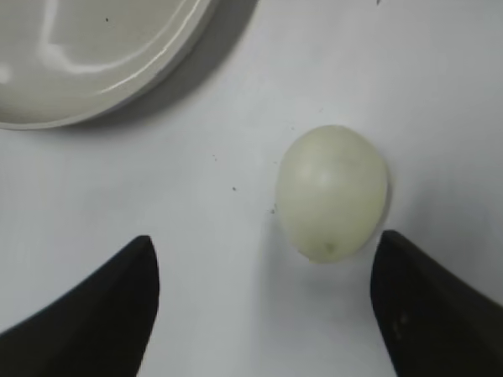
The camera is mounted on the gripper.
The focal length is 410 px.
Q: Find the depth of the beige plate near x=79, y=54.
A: ~20.6 centimetres.
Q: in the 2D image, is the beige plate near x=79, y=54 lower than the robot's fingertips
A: No.
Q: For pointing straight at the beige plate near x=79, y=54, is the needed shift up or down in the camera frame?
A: Up.
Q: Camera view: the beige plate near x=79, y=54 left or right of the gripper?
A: Left.
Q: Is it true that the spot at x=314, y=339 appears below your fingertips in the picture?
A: Yes.
